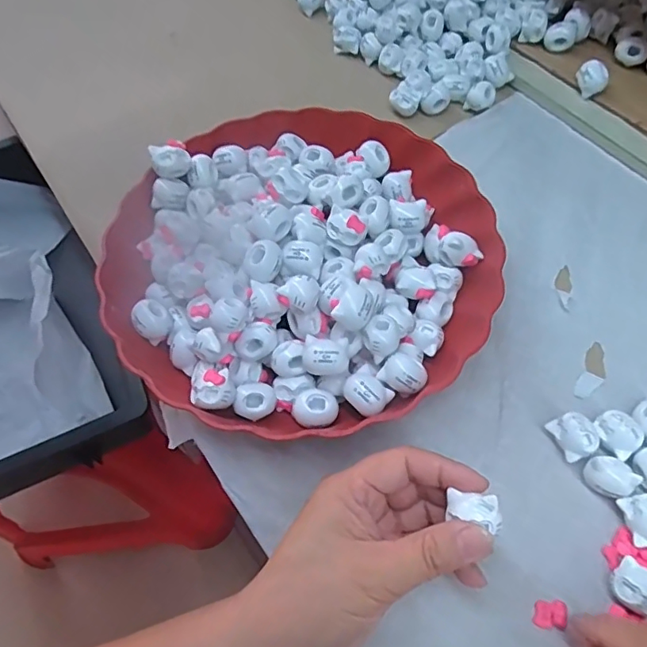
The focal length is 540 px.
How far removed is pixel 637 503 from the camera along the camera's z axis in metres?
0.29

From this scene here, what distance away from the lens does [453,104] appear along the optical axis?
462 millimetres

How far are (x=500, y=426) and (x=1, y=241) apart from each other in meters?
0.70

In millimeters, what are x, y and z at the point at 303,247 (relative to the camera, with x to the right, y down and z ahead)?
(-12, -46, 332)

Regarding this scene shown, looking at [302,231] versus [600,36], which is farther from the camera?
[600,36]

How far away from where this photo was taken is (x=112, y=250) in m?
0.34

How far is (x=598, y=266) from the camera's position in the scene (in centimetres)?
37.9

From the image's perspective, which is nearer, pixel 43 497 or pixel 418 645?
pixel 418 645

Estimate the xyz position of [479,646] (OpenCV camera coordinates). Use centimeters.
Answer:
(7.7, 16.0, 26.9)

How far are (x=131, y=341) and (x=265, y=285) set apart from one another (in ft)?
0.29

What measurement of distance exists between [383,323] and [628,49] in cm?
34.5

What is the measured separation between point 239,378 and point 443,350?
0.12 meters

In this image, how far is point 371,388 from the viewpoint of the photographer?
0.975 feet

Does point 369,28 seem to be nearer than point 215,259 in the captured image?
No

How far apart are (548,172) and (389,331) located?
213 millimetres

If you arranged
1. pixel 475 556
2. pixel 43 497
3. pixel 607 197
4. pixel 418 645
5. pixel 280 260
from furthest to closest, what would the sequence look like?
pixel 43 497 > pixel 607 197 > pixel 280 260 > pixel 418 645 > pixel 475 556

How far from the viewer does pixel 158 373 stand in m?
0.34

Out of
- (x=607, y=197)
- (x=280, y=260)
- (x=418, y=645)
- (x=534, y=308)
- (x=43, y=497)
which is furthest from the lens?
(x=43, y=497)

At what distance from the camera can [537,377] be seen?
13.30 inches

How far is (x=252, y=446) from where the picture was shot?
0.32 m

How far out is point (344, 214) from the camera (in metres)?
0.34

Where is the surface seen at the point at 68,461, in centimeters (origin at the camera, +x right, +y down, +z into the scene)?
(-25.7, 14.0, 54.8)

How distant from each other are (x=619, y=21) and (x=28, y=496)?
112.5 cm
